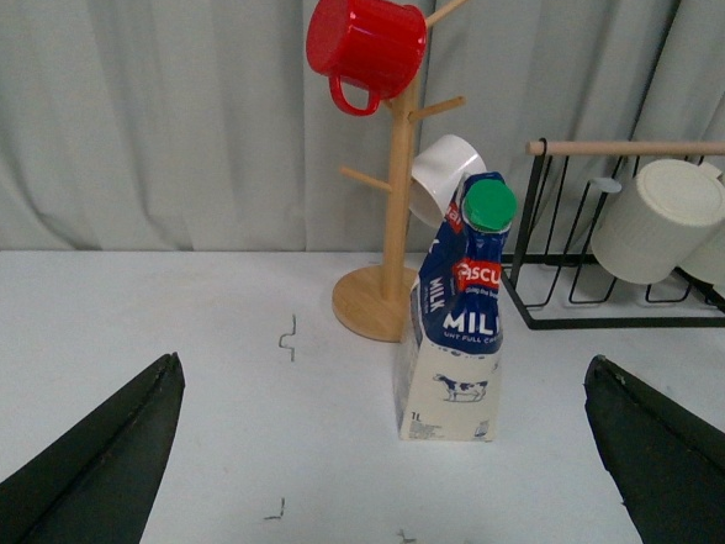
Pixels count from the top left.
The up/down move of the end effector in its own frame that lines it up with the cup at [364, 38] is 2.8 cm up.
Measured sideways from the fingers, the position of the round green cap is 8.8 cm right.
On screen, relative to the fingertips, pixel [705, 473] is lower.
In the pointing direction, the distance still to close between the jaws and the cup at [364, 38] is 30.5 cm.
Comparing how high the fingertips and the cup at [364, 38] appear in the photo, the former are lower.
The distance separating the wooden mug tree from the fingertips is 43.8 cm.
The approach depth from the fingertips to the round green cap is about 19.3 cm.
